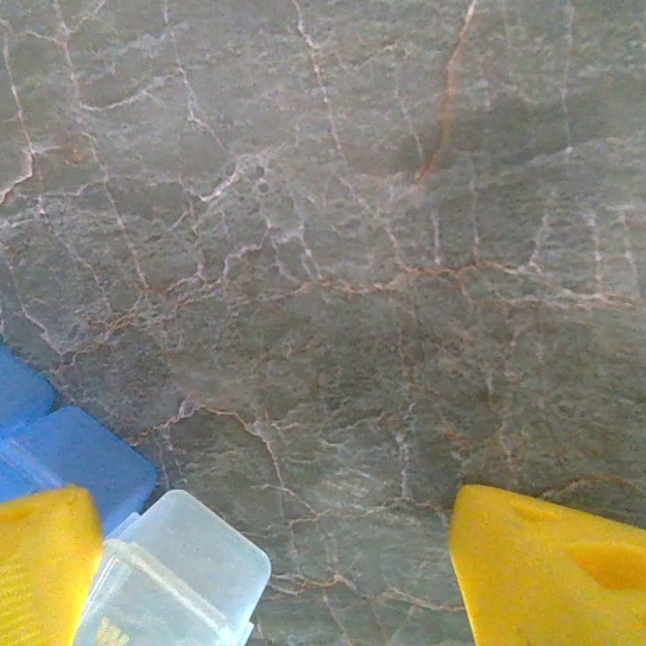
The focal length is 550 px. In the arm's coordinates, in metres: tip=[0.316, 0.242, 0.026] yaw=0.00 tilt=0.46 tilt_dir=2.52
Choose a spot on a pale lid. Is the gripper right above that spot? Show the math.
Pale lid: at (186, 562)
Spot straight below the gripper: (294, 483)
Offset right in the picture ≈ -0.013 m
Offset up in the picture ≈ -0.007 m
Picture right, in the arm's axes = (cos(yaw), sin(yaw)) = (cos(0.00), sin(0.00)) = (1.000, 0.000)
Picture up, in the arm's axes = (-sin(yaw), cos(yaw)) = (0.000, 1.000)
Move = offset right × picture right + offset up × picture up = -0.013 × (1.000, 0.000) + (-0.007) × (0.000, 1.000) = (-0.013, -0.007) m
Goal = tip + move = (0.316, 0.242) + (-0.013, -0.007) = (0.303, 0.235) m
Length of the move = √((-0.013)² + (-0.007)²) = 0.015 m
Lined up (within 0.02 m)? 0.015 < 0.02, so yes
